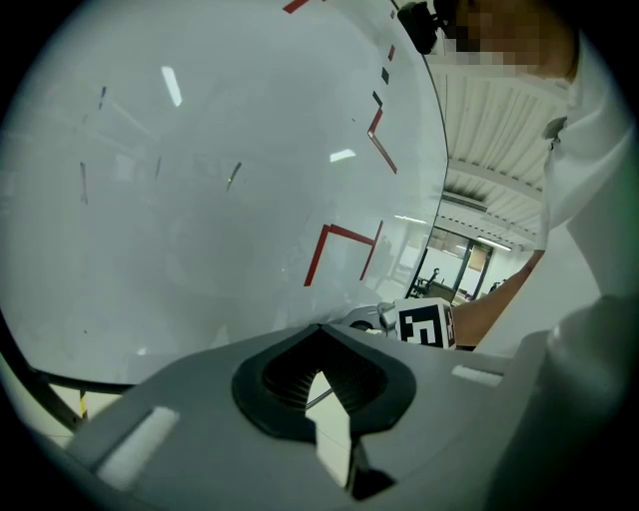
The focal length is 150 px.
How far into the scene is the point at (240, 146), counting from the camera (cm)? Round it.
9 centimeters
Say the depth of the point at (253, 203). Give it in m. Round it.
0.11 meters
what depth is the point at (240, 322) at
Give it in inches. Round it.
5 inches
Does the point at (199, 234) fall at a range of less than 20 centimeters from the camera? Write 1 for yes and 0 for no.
1
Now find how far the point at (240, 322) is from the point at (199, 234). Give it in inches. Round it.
4 inches
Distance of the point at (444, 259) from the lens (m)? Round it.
3.36 meters
